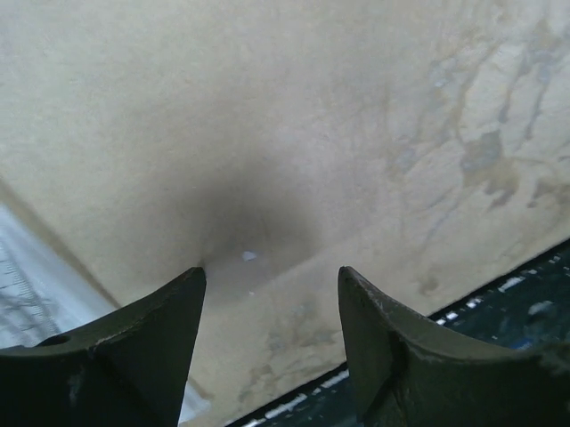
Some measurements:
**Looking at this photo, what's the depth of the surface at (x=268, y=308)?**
0.172 metres

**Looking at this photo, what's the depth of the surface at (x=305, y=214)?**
0.155 metres

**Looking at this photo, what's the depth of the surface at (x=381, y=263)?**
0.180 metres

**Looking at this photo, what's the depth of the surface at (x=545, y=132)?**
0.173 metres

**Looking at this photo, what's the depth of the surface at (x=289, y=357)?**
0.191 metres

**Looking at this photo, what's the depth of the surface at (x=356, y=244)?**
0.170 metres

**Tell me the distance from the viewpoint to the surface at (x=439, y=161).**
0.163 metres

